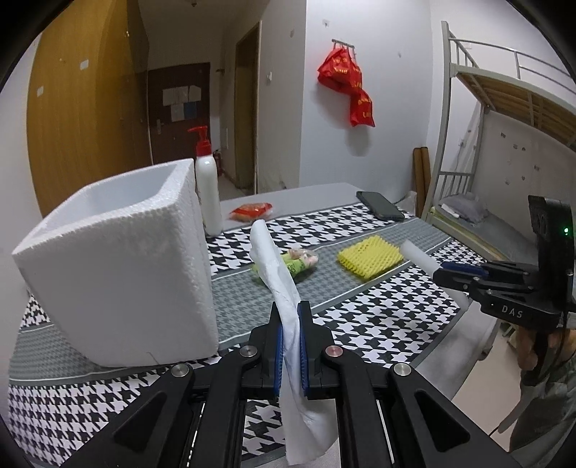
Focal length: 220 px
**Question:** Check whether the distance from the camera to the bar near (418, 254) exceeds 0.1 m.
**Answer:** yes

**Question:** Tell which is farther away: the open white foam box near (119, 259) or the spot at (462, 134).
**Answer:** the spot at (462, 134)

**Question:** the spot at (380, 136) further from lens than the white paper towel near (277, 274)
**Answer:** yes

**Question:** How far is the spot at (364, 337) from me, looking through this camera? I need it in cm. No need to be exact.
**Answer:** 22 cm

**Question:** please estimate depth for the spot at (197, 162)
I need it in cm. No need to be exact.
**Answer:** 33 cm

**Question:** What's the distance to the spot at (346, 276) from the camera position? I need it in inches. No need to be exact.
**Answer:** 12 in

